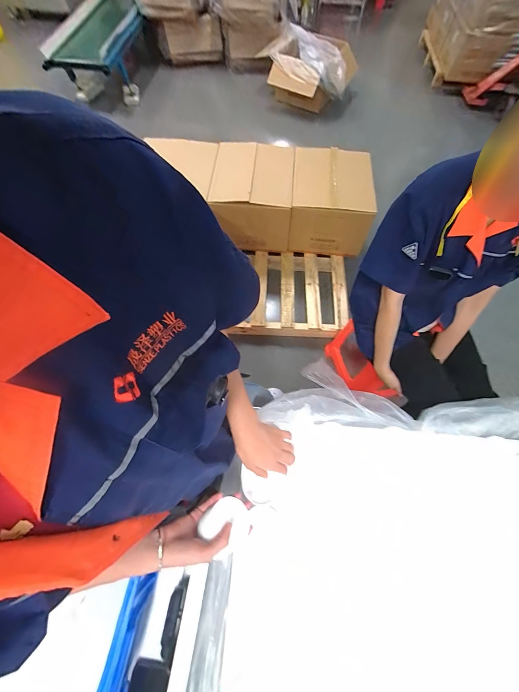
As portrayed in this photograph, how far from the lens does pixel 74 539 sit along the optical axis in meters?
0.206

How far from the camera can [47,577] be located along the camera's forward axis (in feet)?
0.605

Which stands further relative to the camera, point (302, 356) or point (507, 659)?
point (302, 356)

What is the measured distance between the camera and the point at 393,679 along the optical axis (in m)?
0.473

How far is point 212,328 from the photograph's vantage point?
10.32 inches

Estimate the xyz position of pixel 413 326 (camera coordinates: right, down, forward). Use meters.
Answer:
(0.489, -0.064, 0.849)

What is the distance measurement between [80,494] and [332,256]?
1.781 meters

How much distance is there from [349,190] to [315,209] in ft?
0.734

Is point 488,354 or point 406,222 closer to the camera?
point 406,222

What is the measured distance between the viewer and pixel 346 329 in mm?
1496

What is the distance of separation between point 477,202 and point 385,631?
921 millimetres

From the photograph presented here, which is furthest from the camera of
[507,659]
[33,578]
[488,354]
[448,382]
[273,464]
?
[488,354]

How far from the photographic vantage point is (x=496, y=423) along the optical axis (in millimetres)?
727

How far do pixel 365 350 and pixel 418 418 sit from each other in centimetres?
31.1

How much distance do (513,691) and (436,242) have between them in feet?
3.191

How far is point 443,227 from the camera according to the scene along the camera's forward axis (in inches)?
25.80

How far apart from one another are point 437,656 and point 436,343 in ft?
2.424

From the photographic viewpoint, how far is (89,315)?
0.166 m

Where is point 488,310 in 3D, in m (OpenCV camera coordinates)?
(1.282, -0.204, 1.484)

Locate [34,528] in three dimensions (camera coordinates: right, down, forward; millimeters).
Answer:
(-150, 123, 197)

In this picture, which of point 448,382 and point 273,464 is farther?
point 448,382

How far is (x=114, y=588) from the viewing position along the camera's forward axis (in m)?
0.535

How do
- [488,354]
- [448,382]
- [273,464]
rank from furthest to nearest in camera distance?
1. [488,354]
2. [448,382]
3. [273,464]
